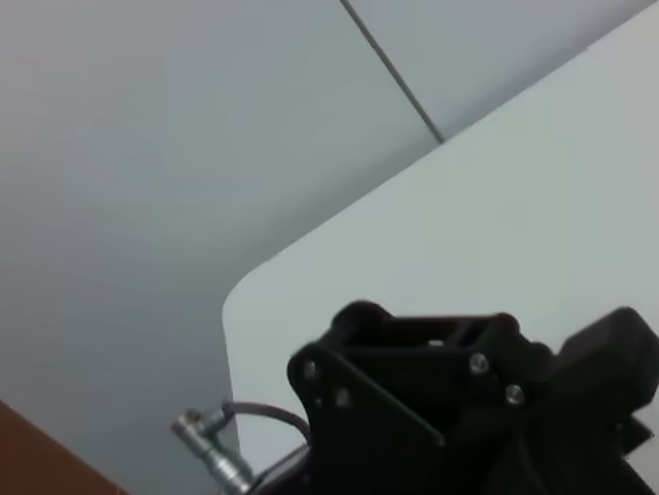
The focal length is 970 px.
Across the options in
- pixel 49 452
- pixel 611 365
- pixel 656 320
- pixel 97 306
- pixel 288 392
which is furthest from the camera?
pixel 49 452

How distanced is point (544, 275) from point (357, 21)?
0.220m

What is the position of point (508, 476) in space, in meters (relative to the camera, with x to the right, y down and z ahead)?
(0.037, 0.047, 0.201)

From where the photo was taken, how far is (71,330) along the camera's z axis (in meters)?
0.750

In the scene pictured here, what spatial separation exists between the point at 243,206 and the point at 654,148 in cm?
29.7

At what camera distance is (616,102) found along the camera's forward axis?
573mm

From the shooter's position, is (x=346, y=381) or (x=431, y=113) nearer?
(x=346, y=381)

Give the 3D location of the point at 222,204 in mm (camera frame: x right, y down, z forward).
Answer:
(-76, -30, 696)

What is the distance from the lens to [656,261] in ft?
1.546

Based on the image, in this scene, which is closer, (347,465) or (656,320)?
(347,465)

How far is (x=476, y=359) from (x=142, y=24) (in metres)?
0.462

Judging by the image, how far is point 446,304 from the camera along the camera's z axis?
1.781 ft

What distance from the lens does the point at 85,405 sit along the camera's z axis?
31.41 inches

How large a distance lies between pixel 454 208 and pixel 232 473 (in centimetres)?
37.3

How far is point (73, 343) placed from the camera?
0.758 meters

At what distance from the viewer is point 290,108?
657 millimetres

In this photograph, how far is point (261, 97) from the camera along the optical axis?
65.0cm

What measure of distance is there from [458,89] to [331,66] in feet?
0.297

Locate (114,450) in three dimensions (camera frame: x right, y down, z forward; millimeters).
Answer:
(-179, 170, 832)

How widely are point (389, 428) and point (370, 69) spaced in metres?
0.459

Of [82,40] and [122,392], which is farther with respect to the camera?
[122,392]

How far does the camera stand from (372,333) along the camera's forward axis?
0.755 feet

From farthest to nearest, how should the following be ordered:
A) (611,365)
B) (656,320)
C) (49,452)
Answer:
(49,452)
(656,320)
(611,365)
